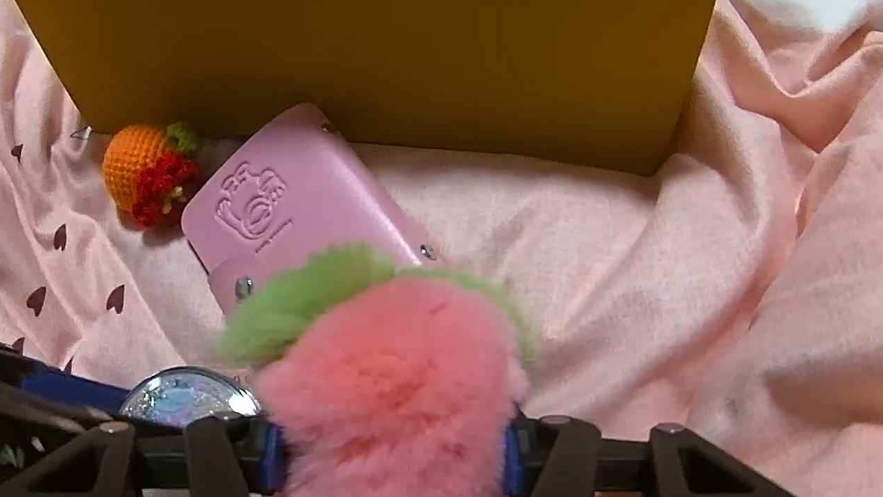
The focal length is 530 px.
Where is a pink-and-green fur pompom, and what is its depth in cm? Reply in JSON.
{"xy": [394, 395], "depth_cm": 10.7}
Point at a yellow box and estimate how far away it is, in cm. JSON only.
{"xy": [366, 24], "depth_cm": 17.2}
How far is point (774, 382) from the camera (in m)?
0.094
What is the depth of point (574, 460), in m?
0.082
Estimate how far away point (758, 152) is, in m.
0.142
